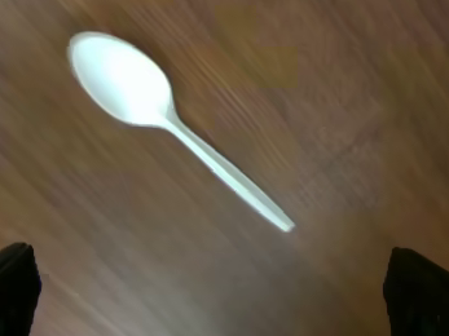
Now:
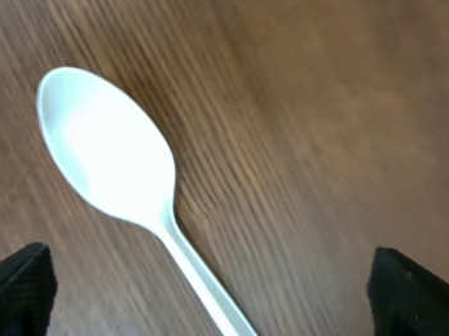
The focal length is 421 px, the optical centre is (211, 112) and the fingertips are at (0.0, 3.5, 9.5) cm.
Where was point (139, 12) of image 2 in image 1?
out of view
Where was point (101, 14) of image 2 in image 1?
out of view
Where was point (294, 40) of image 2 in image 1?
out of view
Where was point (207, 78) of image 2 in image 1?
[174, 20]
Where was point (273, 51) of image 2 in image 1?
out of view
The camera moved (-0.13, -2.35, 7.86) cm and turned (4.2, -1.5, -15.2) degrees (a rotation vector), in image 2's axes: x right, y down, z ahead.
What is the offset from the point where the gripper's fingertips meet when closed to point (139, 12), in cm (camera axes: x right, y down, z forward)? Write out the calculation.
Same point in image 1: out of view, so can't triangulate
Depth ≈ 15.0 cm
Right of the camera = (x - centre x) × depth / focal length = (139 - 211) × 15.0 / 421 = -2.6 cm
Down from the camera = (y - centre y) × depth / focal length = (12 - 112) × 15.0 / 421 = -3.6 cm
Offset = (right, down, depth) - fingertips = (-2.6, -3.6, 15.0) - (0.0, 3.5, 9.5) = (-2.6, -7.1, 5.5) cm
Between the fingers? no
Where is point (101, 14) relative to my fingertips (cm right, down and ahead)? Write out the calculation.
Same point in image 1: out of view, so can't triangulate
Depth ≈ 14.9 cm
Right of the camera = (x - centre x) × depth / focal length = (101 - 211) × 14.9 / 421 = -3.9 cm
Down from the camera = (y - centre y) × depth / focal length = (14 - 112) × 14.9 / 421 = -3.5 cm
Offset = (right, down, depth) - fingertips = (-3.9, -3.5, 14.9) - (0.0, 3.5, 9.5) = (-3.9, -7.0, 5.4) cm
Between the fingers? no
